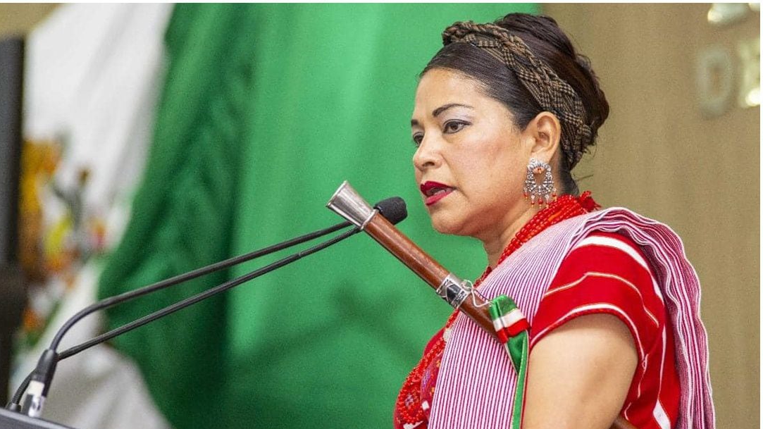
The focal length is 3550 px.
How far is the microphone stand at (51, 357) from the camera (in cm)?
354.7
